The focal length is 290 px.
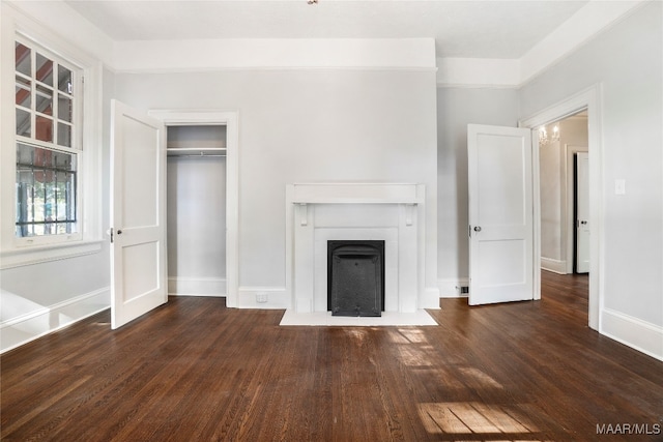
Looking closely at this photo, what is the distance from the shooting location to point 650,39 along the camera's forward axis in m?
2.20

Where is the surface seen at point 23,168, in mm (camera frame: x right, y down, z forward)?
(-2606, -447, 2451)

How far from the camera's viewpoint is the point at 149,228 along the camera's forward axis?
10.2 feet

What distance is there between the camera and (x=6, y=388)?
5.78ft

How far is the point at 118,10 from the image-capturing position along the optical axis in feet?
9.30

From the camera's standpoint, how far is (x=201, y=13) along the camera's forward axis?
112 inches

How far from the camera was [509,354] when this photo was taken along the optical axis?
2199 mm

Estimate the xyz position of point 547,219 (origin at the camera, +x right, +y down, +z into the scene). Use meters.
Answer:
(3.85, -0.02, 5.17)

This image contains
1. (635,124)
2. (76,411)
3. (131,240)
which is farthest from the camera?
(131,240)

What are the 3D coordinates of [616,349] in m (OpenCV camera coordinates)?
(2.24, 1.01, 2.27)

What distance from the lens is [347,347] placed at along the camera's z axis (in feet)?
7.61

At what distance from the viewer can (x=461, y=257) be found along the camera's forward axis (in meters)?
3.70

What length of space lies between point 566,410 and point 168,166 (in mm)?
4412

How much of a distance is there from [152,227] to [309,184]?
69.7 inches

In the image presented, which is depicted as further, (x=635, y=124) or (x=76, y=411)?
(x=635, y=124)

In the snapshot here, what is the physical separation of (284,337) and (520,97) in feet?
13.1

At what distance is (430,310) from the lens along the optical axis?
10.5 ft

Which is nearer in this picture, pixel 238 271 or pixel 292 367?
pixel 292 367

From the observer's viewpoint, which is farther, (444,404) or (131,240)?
(131,240)

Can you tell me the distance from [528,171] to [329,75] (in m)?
2.63

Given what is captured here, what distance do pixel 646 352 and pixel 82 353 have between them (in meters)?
4.28

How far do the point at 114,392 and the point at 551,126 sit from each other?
6530 mm

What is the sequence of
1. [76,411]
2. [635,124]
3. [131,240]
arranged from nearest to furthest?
[76,411] → [635,124] → [131,240]
